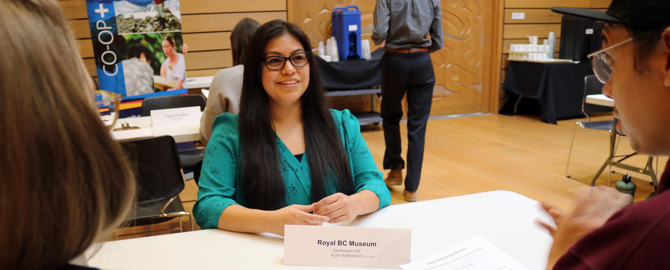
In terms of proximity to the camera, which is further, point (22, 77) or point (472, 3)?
point (472, 3)

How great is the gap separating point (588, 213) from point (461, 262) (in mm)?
367

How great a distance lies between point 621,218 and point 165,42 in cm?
434

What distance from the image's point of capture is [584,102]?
157 inches

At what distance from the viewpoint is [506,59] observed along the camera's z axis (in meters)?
6.87

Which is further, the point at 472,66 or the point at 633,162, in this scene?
the point at 472,66

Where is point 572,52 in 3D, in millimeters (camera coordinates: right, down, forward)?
(3231, -1128, 6297)

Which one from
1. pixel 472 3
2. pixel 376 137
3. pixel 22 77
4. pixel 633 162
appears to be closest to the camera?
pixel 22 77

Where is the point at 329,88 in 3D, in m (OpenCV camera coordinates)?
(-0.06, -0.55, 5.48)

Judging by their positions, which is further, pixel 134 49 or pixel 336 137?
pixel 134 49

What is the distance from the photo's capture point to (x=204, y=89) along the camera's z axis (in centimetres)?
375

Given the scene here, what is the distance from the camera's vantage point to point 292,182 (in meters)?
1.55

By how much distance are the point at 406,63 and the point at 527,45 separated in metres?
3.69

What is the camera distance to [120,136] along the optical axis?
2.45 m

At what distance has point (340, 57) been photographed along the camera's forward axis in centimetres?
557

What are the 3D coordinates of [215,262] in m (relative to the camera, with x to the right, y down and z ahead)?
(-0.28, 0.30, 1.07)

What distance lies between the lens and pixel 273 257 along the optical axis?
1103 mm

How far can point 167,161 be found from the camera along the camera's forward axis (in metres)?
2.22

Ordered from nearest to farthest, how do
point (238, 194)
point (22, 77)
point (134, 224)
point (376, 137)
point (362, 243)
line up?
1. point (22, 77)
2. point (362, 243)
3. point (238, 194)
4. point (134, 224)
5. point (376, 137)

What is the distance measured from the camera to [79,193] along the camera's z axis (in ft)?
1.54

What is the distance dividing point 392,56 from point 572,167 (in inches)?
79.4

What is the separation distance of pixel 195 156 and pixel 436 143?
111 inches

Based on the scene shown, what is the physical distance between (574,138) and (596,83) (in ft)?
3.13
